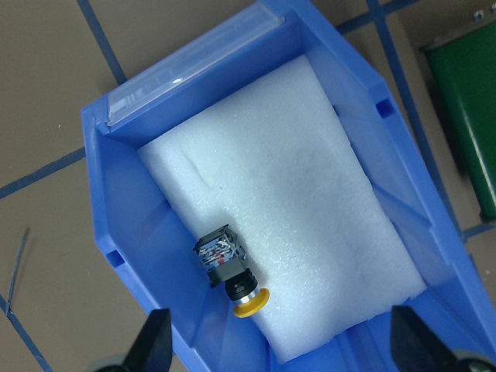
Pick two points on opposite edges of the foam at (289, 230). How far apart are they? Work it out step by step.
Actual size: about 25.3 cm
Edges: (220, 101), (343, 329)
Size in pixels = sqrt((343 - 220)^2 + (329 - 101)^2) = 259 px
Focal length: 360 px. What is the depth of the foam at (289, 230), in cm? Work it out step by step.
Depth = focal length * actual size / size in pixels = 360 * 25.3 / 259 = 35.2 cm
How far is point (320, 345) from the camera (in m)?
0.363
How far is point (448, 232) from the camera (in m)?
0.225
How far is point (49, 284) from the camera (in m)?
0.380
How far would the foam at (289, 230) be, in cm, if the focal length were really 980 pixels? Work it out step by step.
Depth = focal length * actual size / size in pixels = 980 * 25.3 / 259 = 95.7 cm
